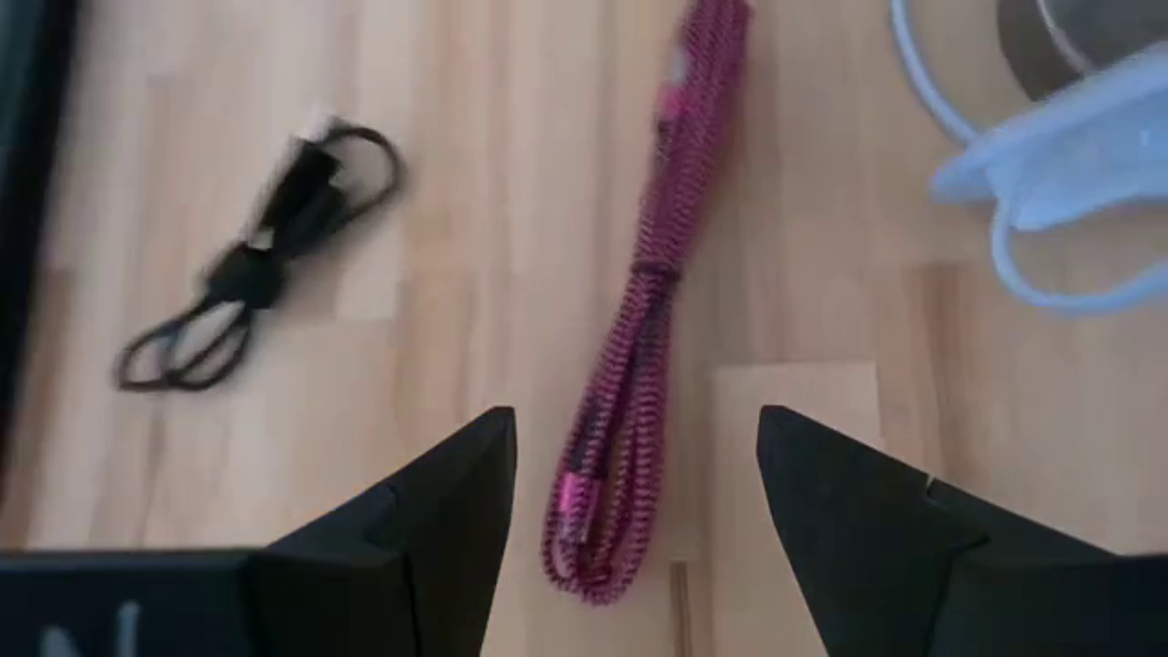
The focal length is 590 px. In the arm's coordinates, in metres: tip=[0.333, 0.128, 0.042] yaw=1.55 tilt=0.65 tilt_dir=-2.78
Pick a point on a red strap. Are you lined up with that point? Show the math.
Red strap: pixel (603, 508)
Where the gripper would land if it went straight down: (679, 450)
Offset right in the image ≈ -0.019 m
Offset up in the image ≈ -0.014 m
Image right, in the arm's axes = (cos(yaw), sin(yaw)) = (cos(1.55), sin(1.55)) = (0.021, 1.000)
Image up, in the arm's axes = (-sin(yaw), cos(yaw)) = (-1.000, 0.021)
Move = offset right · image right + offset up · image up = -0.019 · (0.021, 1.000) + (-0.014) · (-1.000, 0.021) = (0.014, -0.019) m
Goal = tip + move = (0.333, 0.128) + (0.014, -0.019) = (0.347, 0.109) m
Distance to move = √(0.014² + (-0.019)²) = 0.024 m
Lined up (within 0.02 m)? 0.024 ≥ 0.02, so no
